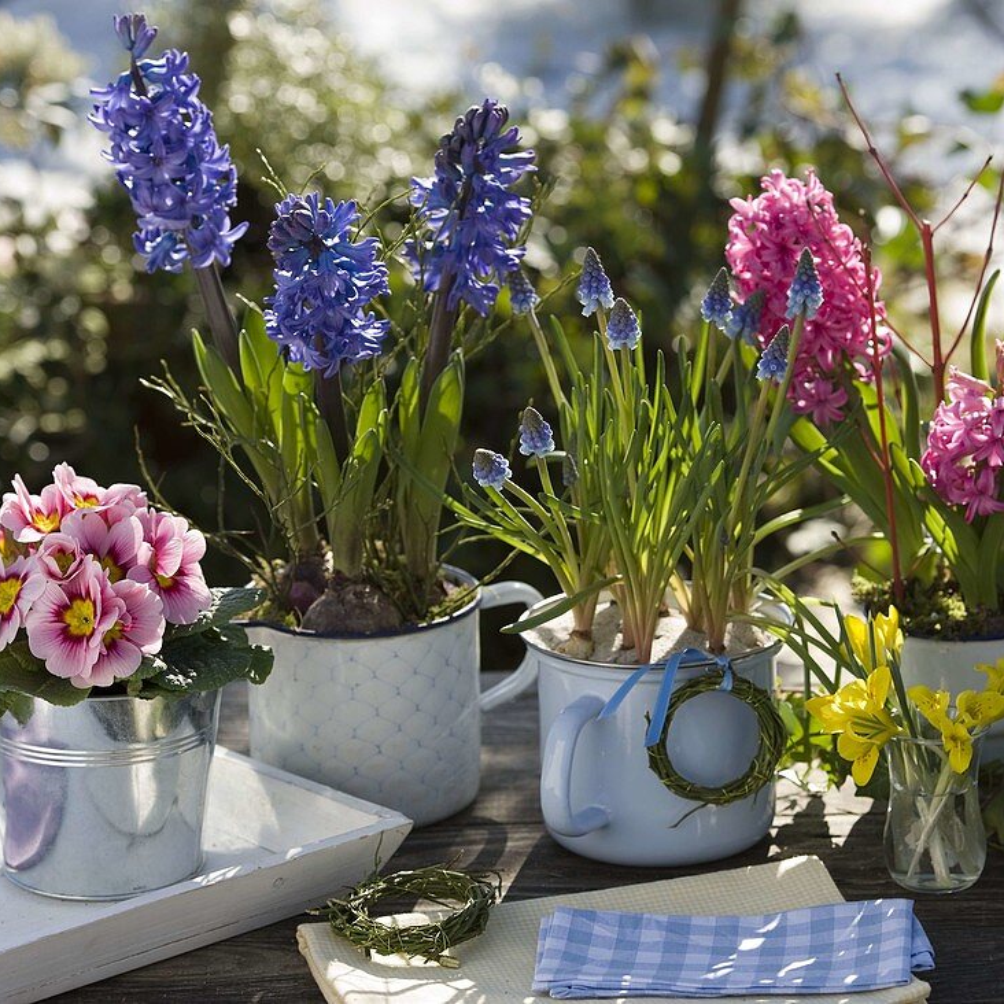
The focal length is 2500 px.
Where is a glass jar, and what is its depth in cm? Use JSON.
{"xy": [933, 819], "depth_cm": 126.9}
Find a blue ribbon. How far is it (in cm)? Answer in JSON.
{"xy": [665, 687], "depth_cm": 125.5}
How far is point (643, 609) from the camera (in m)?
1.308
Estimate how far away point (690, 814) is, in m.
1.294
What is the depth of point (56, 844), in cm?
122.6
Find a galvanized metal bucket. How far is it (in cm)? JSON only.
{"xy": [103, 794], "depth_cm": 121.2}
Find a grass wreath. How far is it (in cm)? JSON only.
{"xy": [417, 934], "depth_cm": 120.3}
